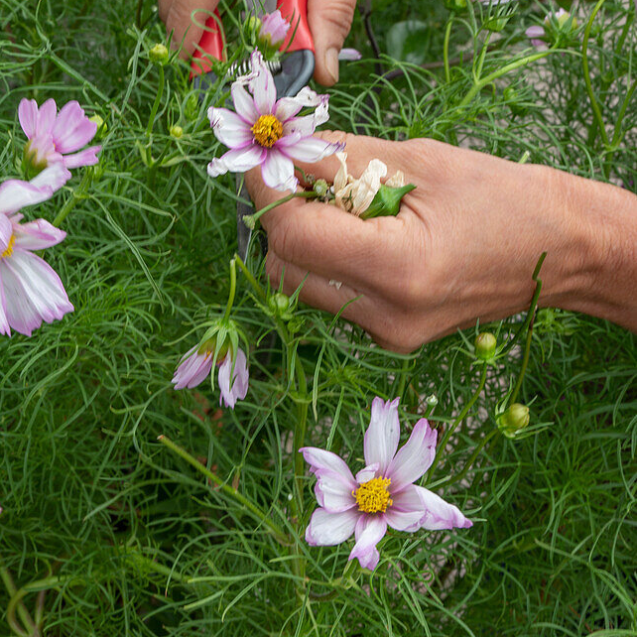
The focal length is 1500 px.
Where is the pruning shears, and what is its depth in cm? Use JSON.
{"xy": [282, 64], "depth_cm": 81.7}
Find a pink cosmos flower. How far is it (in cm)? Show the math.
Location: (378, 487)
Edge pixels: (311, 545), (435, 436)
Apparent size = sqrt((435 - 311)^2 + (545 - 436)^2) = 165 px
True size ≈ 7.4 cm
Depth = focal length * true size / apparent size = 1500 * 7.4 / 165 = 67.3 cm
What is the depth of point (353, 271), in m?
0.702
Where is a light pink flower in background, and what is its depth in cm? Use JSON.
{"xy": [9, 264], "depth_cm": 63.8}
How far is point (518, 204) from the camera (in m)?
0.738
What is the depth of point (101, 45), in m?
0.944
